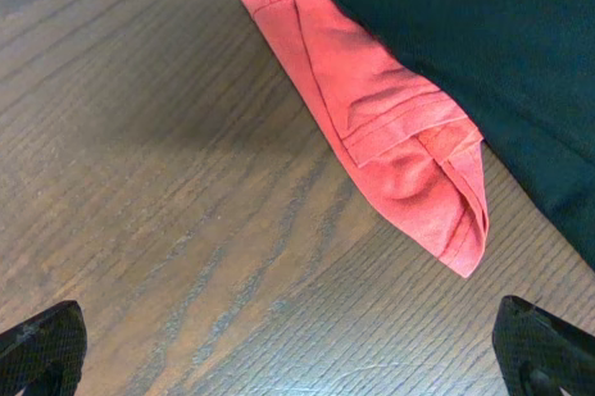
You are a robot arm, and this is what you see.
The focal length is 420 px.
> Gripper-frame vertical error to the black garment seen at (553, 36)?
50 mm up
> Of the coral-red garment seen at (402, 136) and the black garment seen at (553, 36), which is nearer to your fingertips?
coral-red garment
